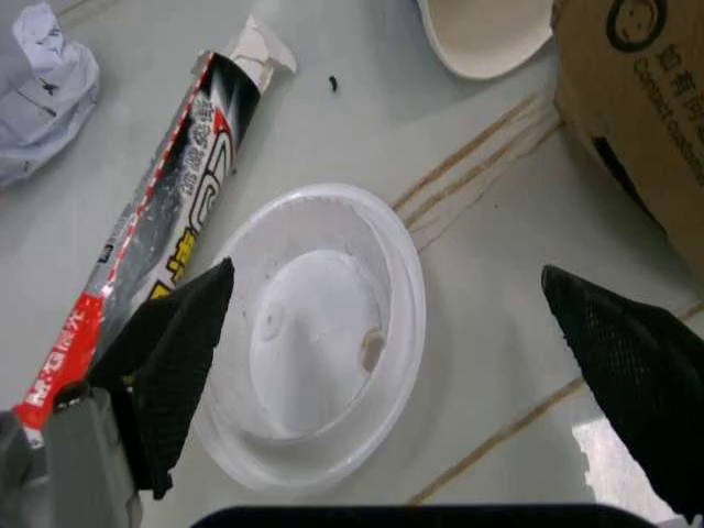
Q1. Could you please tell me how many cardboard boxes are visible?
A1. There is one cardboard box visible.

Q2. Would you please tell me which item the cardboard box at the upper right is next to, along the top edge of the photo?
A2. The cardboard box is next to a white, rounded container that is partly cut off by the top edge.

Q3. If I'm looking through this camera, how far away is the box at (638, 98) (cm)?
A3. 9.7

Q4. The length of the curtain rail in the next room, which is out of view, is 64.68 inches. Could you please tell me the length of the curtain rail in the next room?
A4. The curtain rail in the next room is 64.68 inches long.

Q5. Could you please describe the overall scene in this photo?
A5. The photo looks down at a pale, glossy surface with brown streaks, where a white plastic bowl or lid sits between two black gripper fingers. Around it are a long, colourful printed package, some crumpled white material, and part of a white container. Part of a brown cardboard box is visible in the upper right corner.

